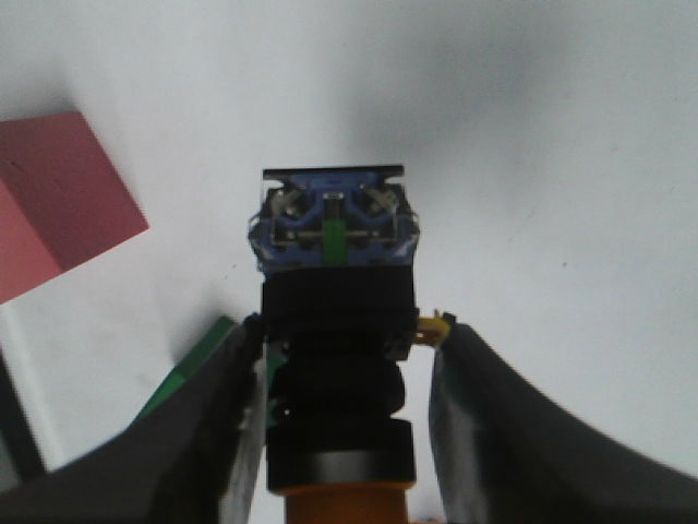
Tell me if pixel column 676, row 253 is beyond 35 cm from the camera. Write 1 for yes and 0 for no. 0
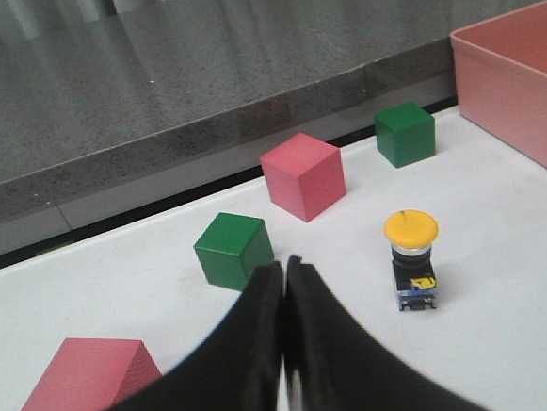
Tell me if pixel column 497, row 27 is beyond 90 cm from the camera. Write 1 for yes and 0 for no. 0
